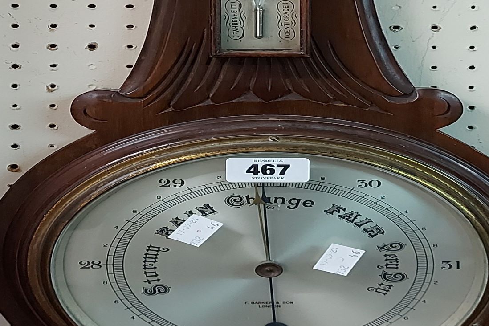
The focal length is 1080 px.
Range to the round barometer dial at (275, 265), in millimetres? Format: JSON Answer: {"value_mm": 542}
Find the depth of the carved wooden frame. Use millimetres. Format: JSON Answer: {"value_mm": 543}
